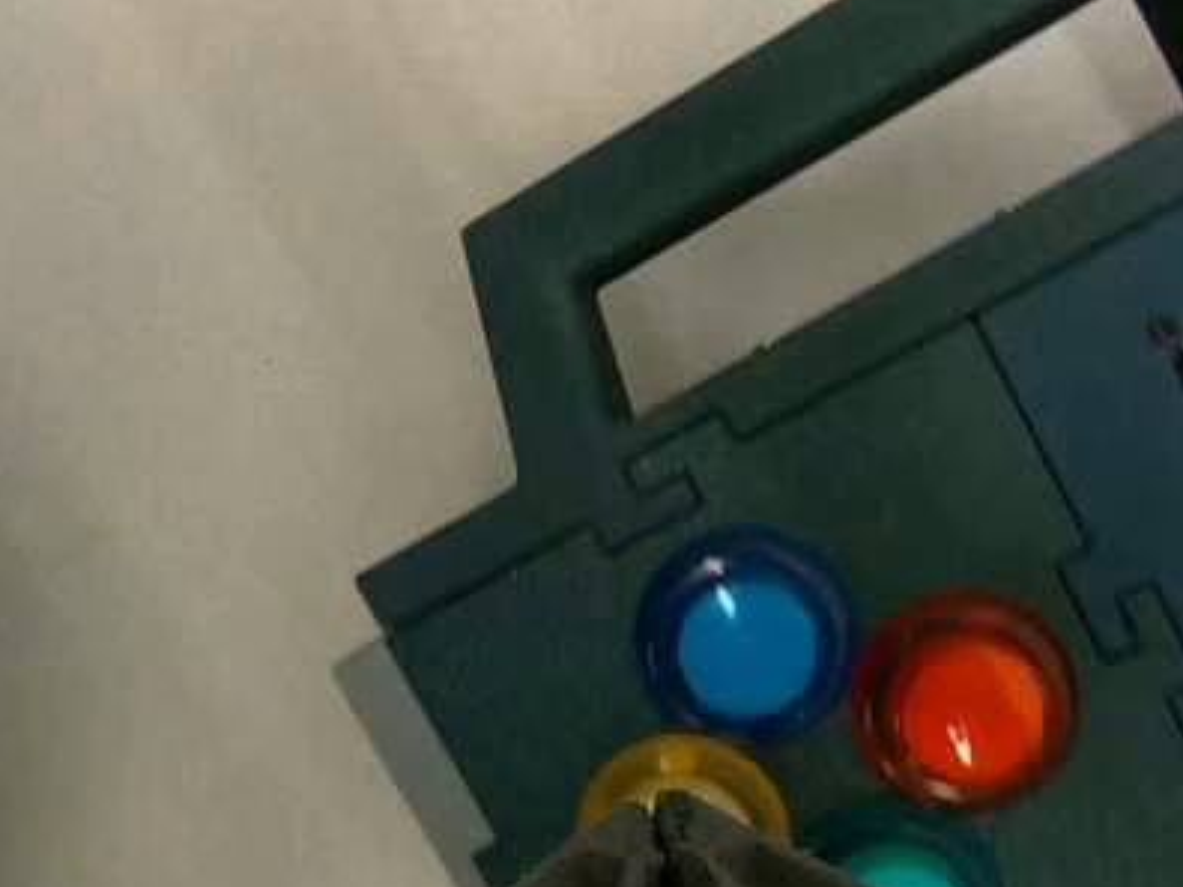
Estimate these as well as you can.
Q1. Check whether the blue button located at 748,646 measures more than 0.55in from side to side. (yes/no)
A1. Yes.

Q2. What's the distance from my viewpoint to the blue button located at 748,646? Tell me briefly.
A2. Around 7.4in.

